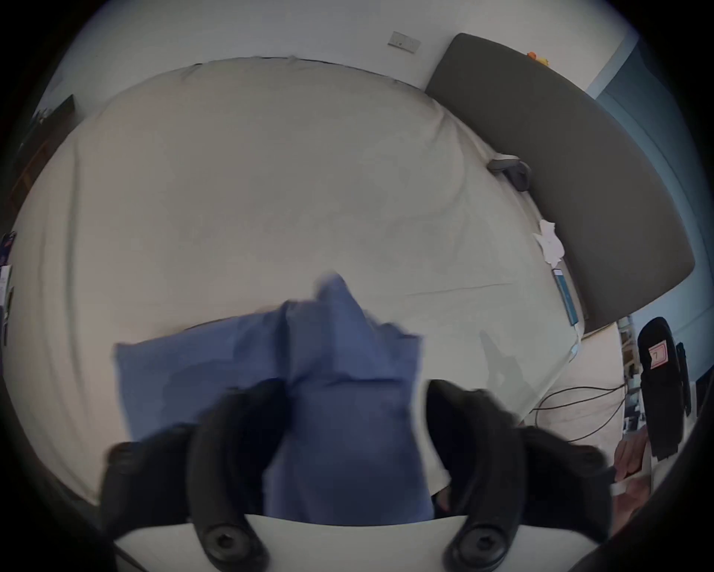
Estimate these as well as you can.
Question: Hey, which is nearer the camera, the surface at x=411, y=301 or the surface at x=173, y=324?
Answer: the surface at x=173, y=324

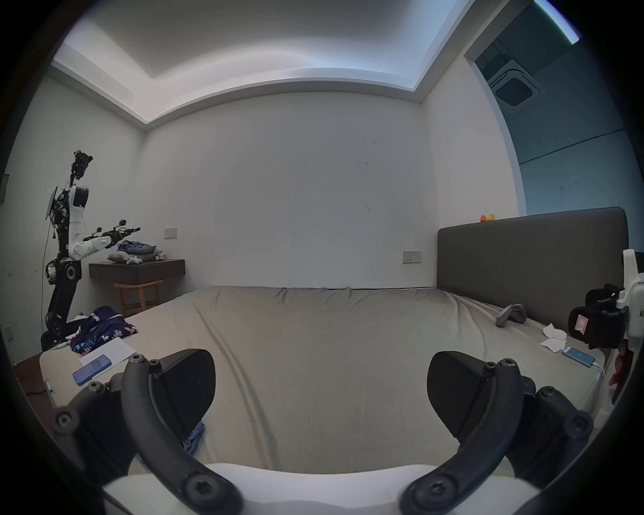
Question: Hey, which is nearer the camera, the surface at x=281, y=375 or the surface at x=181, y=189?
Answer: the surface at x=281, y=375

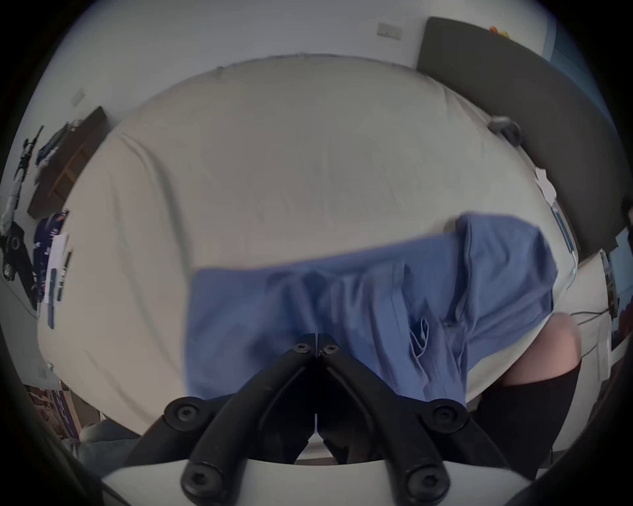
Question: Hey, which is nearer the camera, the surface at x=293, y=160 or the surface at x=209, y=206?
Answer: the surface at x=209, y=206

